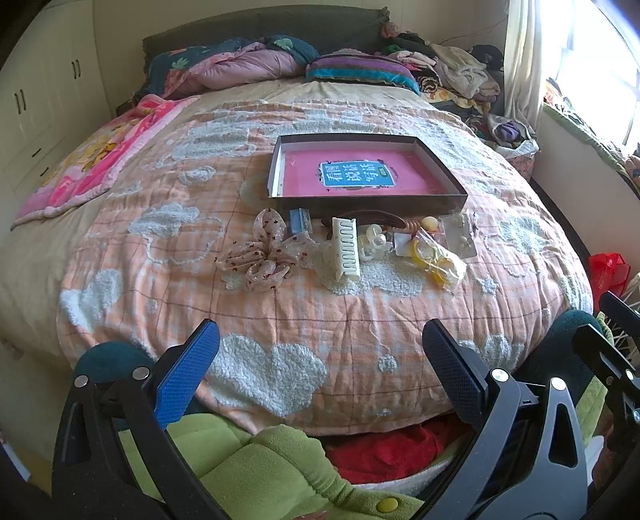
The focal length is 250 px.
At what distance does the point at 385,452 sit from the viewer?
23.7 cm

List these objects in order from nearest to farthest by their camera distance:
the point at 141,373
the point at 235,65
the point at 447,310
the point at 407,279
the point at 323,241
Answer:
1. the point at 141,373
2. the point at 447,310
3. the point at 407,279
4. the point at 323,241
5. the point at 235,65

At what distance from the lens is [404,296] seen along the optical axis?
0.268 m

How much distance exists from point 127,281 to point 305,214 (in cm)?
26.3

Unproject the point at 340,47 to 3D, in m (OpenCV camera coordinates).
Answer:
(0.174, -1.680, 1.470)

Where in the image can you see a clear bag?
(436,258)

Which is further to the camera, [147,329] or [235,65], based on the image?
[235,65]

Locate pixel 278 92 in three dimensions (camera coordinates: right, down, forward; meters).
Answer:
(-0.174, -0.699, 0.883)

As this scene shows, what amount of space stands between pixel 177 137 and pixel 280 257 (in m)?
0.598

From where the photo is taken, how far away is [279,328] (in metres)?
0.245

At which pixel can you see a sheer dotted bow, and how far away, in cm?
(266,254), 28.3 cm

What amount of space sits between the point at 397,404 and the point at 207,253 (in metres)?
0.294

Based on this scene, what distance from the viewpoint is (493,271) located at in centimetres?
28.4

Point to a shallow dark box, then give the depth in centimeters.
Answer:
(440, 200), 32.7 centimeters

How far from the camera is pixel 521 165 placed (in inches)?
43.46

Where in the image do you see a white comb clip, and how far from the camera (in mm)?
(347, 248), 274 mm

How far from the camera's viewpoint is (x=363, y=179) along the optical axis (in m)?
0.403

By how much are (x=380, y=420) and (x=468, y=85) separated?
1944 millimetres

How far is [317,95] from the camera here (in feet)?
2.766

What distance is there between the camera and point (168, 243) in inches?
12.15

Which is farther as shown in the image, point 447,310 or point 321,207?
point 321,207
